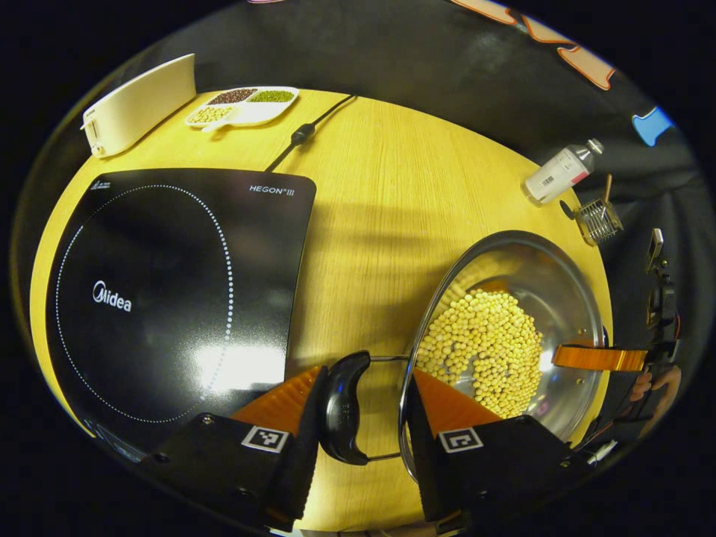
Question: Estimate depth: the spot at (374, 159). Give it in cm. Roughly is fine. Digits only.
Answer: 28

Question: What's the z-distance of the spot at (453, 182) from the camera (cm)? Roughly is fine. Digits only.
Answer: 30

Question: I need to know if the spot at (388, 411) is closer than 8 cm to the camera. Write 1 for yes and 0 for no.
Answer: 0

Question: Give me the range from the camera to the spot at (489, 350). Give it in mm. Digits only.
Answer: 203

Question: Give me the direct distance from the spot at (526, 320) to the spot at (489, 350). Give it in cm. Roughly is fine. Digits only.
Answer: 7

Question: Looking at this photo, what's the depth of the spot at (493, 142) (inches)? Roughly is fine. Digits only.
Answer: 16

